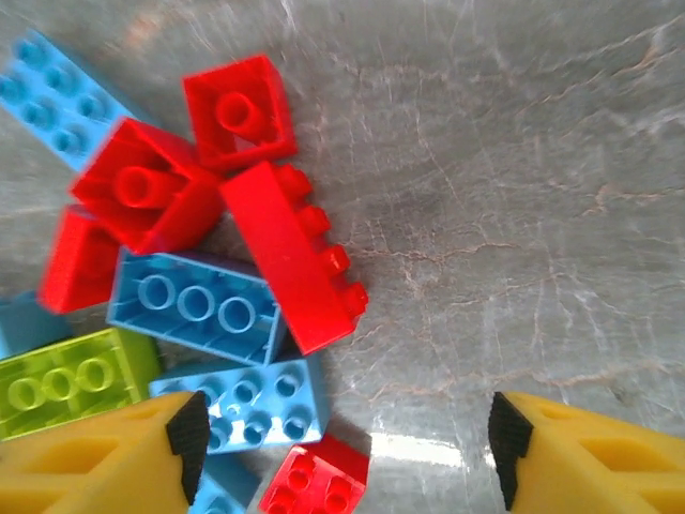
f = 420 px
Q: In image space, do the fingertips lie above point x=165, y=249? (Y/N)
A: N.
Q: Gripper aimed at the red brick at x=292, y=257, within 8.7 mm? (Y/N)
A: N
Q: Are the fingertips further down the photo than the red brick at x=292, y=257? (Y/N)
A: Y.
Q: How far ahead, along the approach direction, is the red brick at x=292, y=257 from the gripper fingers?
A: The red brick at x=292, y=257: 5.5 cm.
